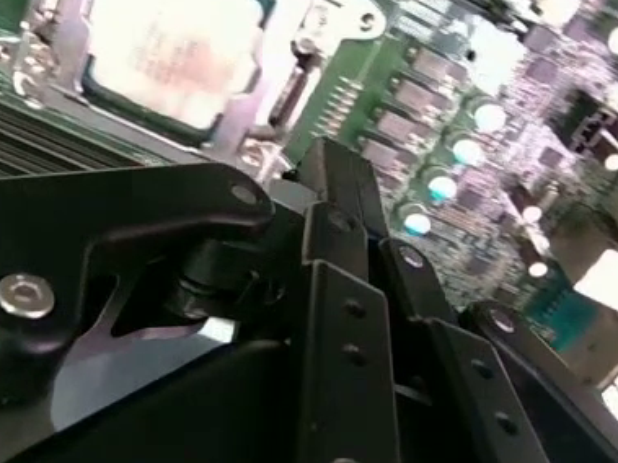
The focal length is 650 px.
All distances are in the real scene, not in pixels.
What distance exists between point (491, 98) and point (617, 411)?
0.103 m

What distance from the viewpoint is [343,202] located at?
135mm

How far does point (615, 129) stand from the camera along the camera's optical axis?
0.194 metres

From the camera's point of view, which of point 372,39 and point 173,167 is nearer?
point 173,167

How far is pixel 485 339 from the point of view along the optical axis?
4.62 inches

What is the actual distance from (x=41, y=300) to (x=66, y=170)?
0.149 meters

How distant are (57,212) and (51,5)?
0.117 m

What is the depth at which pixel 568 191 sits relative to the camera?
215mm

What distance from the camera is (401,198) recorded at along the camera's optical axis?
8.54 inches

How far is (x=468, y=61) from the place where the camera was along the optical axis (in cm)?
19.3

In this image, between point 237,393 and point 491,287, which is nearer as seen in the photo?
point 237,393

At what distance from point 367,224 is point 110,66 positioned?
99 mm

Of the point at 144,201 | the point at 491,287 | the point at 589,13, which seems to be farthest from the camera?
the point at 491,287

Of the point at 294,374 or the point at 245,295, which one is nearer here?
the point at 294,374

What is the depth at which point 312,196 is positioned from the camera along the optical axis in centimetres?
13.8

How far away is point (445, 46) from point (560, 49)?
34 millimetres

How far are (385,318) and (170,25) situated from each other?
0.120m

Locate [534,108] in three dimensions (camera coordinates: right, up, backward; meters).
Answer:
(0.069, 0.038, -0.200)

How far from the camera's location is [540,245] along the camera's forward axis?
0.737 feet

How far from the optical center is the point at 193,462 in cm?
6.9

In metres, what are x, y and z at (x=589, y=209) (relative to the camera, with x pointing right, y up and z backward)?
(0.092, 0.007, -0.215)

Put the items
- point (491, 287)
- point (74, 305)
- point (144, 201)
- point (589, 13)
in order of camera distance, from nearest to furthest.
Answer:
point (74, 305) < point (144, 201) < point (589, 13) < point (491, 287)

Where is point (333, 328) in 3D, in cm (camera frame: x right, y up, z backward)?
(0.3, -1.3, -8.8)
